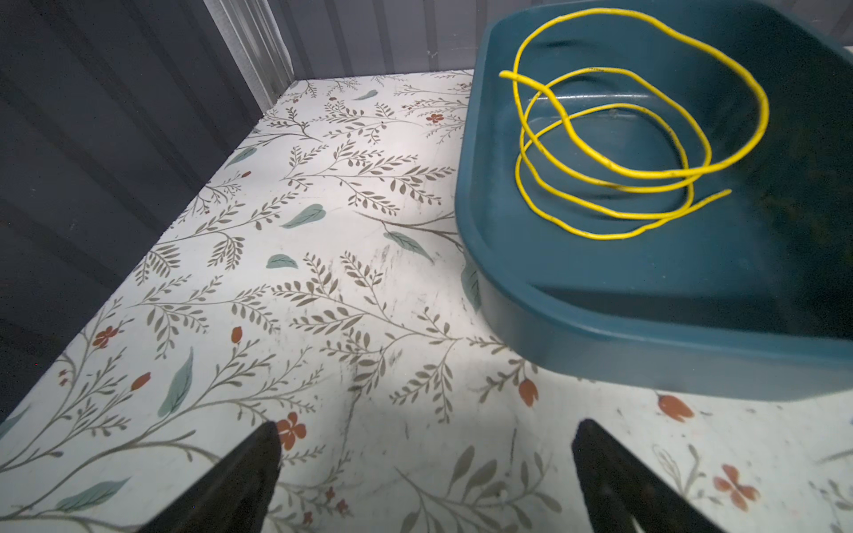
The separation between the fingertips and the teal bin at pixel (x=709, y=306) measures 6 inches.
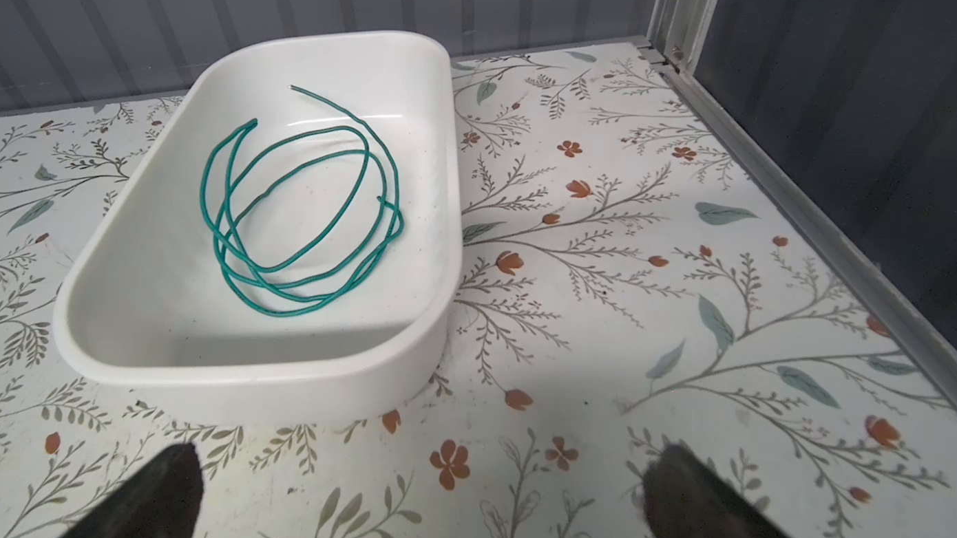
The separation between the fingertips and the white tray at pixel (x=158, y=329) measures 7 inches.
